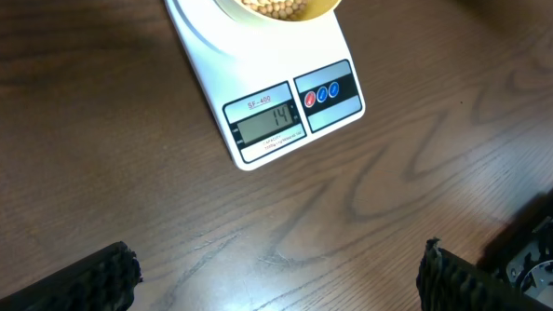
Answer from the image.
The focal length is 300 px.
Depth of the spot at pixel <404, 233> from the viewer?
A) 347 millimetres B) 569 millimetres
A
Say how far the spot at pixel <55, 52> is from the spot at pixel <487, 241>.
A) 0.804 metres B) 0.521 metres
B
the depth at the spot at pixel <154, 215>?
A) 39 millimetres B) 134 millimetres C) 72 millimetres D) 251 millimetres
D
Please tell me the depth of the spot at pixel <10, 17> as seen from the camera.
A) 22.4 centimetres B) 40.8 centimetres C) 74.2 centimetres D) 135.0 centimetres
A
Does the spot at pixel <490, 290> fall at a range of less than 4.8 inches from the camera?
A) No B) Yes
B
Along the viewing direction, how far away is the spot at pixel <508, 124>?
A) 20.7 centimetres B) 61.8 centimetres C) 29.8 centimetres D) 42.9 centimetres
D
